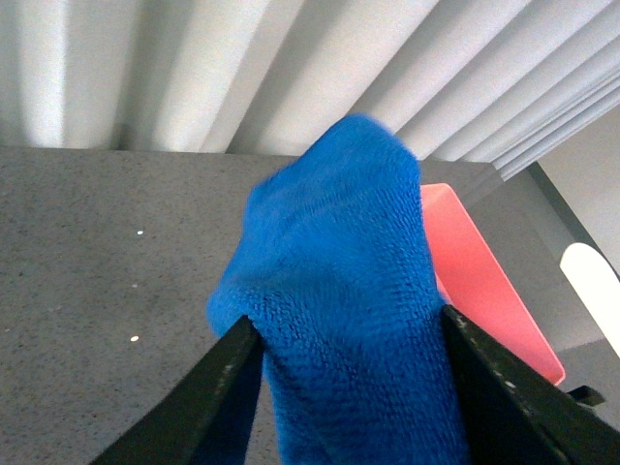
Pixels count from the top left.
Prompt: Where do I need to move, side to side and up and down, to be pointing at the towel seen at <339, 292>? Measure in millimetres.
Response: 1 mm to the left; 7 mm up

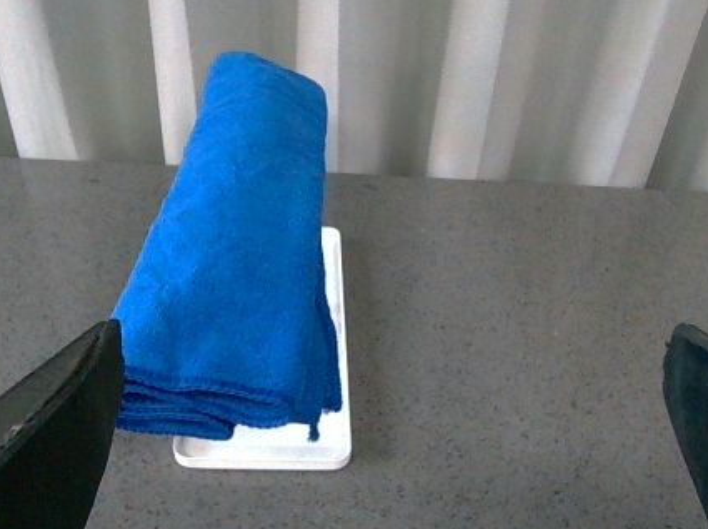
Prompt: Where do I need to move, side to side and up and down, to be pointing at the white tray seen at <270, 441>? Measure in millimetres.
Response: 44 mm to the left; 260 mm down

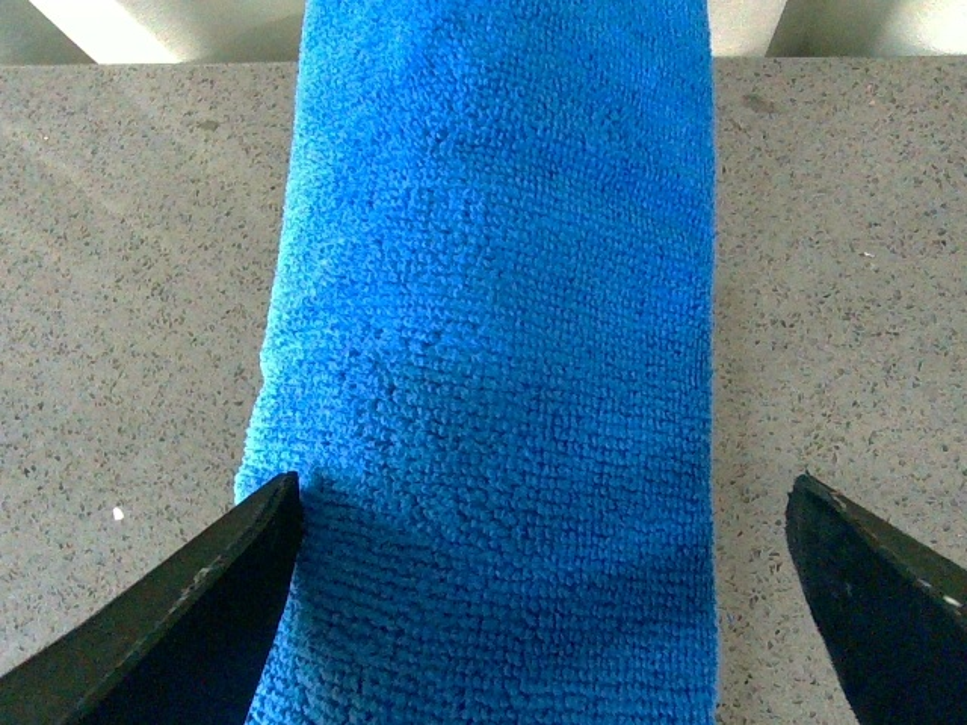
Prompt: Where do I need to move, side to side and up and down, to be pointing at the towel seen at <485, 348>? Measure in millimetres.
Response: 8 mm to the left; 24 mm up

